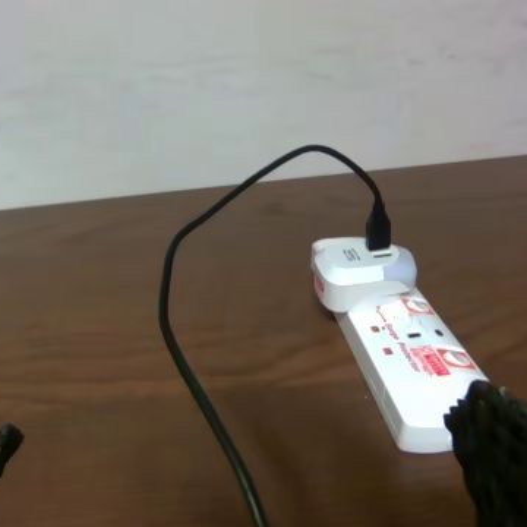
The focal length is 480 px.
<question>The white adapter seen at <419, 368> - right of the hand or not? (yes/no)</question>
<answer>Yes.</answer>
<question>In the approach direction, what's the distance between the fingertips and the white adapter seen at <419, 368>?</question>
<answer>16.6 cm in the pointing direction.</answer>
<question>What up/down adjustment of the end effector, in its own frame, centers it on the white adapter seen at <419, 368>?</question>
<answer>It's 10.9 cm down.</answer>
